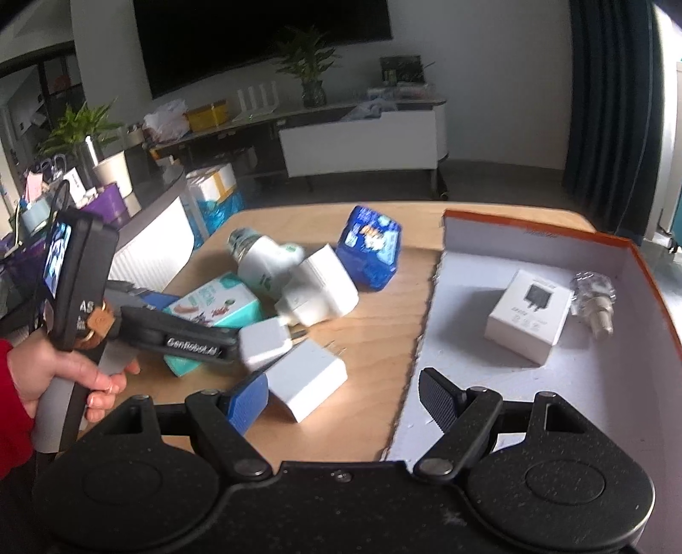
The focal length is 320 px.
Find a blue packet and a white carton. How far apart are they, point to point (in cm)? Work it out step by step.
Blue packet: pixel (368, 249), depth ≈ 28.3 cm
White carton: pixel (527, 322), depth ≈ 20.6 cm
Difference across the image ≈ 12.9 cm
Depth difference = 28.3 - 20.6 = 7.7 cm
Straight-line distance = √(difference across the image² + depth difference²) = √(12.9² + 7.7²) = 15.0 cm
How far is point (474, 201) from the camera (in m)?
1.22
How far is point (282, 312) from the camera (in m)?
0.26
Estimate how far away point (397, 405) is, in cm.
20.9
